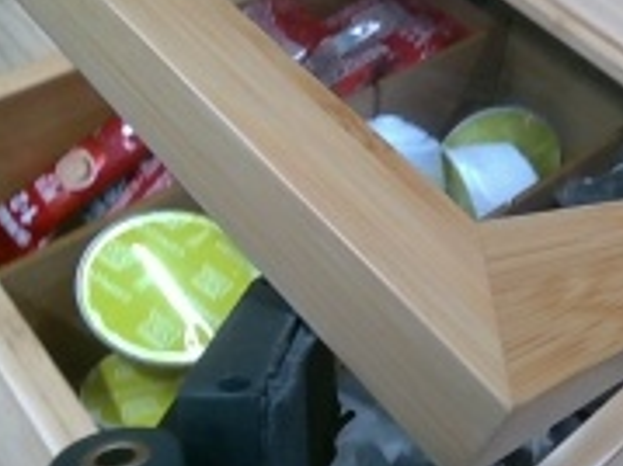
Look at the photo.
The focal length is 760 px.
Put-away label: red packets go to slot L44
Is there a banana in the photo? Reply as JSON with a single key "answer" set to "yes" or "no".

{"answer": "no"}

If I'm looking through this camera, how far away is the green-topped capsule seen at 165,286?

About 22.9 cm.

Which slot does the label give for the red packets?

The label says the red packets go to slot L44.

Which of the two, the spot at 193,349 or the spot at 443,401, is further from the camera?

The spot at 193,349 is the farther one.

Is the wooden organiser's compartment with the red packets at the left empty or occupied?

Occupied

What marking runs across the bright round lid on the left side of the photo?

A pale, slanting streak runs across the lid over a faint repeating print.

